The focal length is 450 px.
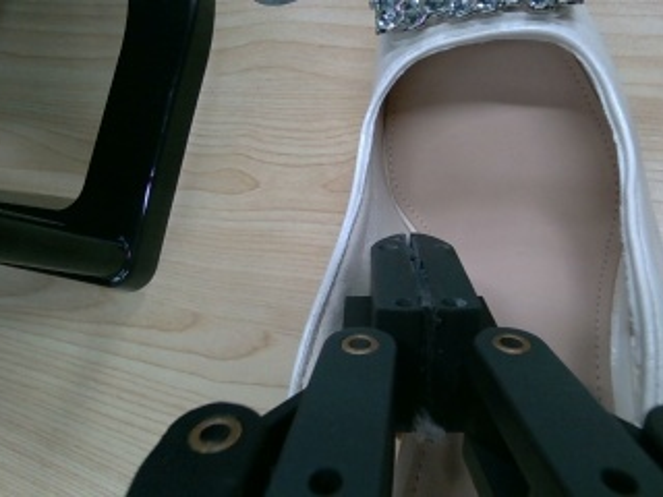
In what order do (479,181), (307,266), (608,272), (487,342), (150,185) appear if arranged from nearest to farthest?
(487,342) < (608,272) < (479,181) < (307,266) < (150,185)

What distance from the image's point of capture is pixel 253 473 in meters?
0.054

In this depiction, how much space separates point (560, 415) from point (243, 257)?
0.143 metres

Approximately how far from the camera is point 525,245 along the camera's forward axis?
141 mm

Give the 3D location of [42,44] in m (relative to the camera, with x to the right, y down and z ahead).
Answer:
(-0.155, -0.110, 0.256)

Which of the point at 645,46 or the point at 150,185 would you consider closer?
the point at 645,46

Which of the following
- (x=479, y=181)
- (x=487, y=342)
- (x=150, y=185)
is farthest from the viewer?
(x=150, y=185)

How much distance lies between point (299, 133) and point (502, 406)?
144 millimetres

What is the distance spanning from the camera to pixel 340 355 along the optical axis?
71mm

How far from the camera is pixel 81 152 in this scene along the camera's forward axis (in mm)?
228

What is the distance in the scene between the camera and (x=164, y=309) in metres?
0.192

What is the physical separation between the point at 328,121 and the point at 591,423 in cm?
14.8

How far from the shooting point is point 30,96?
0.826 ft

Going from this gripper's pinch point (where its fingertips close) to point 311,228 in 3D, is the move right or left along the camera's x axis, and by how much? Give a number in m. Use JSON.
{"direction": "left", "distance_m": 0.026}

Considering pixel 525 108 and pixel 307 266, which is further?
pixel 307 266

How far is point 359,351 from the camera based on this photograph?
0.236 feet

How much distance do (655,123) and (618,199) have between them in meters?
0.029

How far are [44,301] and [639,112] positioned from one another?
0.254 meters

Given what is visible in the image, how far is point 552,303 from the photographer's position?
0.135 meters

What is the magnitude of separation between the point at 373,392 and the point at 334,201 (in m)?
0.115

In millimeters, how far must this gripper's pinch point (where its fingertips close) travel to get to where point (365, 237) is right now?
49

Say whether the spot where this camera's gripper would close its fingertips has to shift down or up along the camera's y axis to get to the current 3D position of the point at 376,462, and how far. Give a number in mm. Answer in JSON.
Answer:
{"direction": "down", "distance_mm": 17}

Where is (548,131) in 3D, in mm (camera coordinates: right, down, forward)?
(71, -38, 141)

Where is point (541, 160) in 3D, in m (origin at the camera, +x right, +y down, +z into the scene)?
(0.069, -0.029, 0.143)

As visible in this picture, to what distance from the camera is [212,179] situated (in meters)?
0.195

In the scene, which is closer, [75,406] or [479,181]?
[479,181]

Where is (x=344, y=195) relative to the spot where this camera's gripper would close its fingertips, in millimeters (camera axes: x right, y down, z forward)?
(-14, -26, 58)
